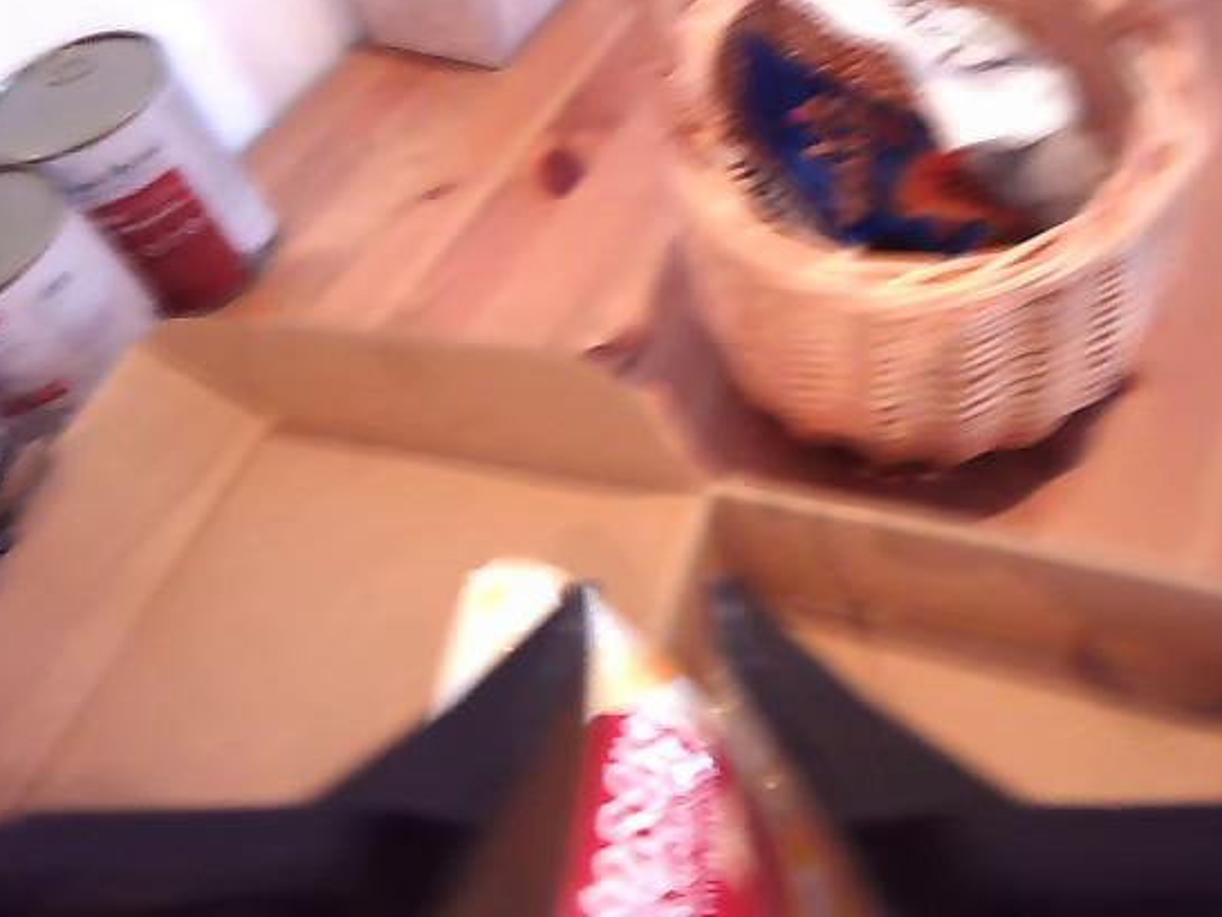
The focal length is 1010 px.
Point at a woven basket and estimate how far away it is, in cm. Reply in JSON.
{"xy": [902, 357], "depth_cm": 35.4}
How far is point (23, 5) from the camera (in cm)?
51.3
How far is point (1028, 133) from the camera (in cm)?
33.6
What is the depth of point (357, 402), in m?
0.394
